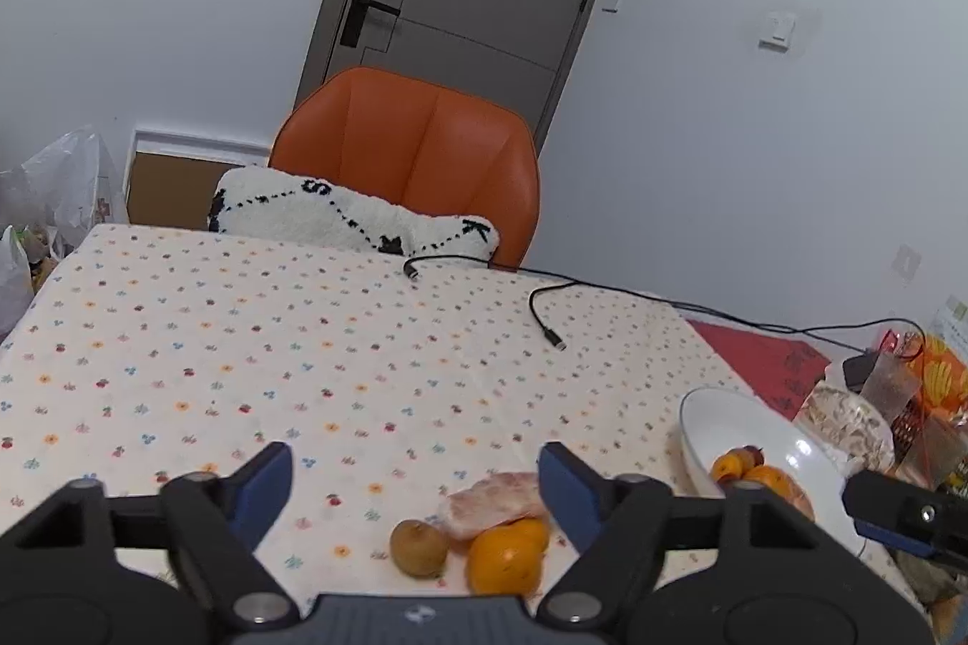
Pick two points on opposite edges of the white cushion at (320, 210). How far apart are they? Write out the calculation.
Actual size: about 47.3 cm
Edges: (215, 196), (499, 236)
Size in pixels = sqrt((499 - 215)^2 + (236 - 196)^2) = 287 px
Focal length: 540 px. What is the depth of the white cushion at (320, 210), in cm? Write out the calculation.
Depth = focal length * actual size / size in pixels = 540 * 47.3 / 287 = 89.0 cm
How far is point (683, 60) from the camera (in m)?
1.21
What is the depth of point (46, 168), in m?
1.14
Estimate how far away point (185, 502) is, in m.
0.09
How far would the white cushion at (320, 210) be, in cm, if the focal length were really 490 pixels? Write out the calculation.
Depth = focal length * actual size / size in pixels = 490 * 47.3 / 287 = 80.8 cm
